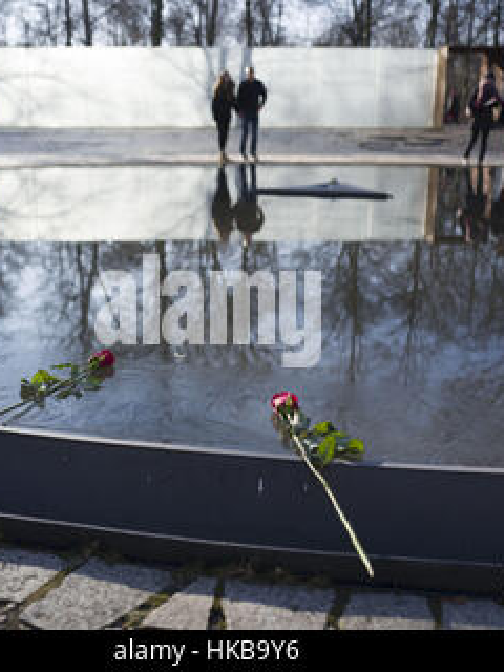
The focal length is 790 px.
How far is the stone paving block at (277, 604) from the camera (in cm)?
257.6
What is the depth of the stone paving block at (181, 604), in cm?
256.1
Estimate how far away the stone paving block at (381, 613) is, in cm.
254.9
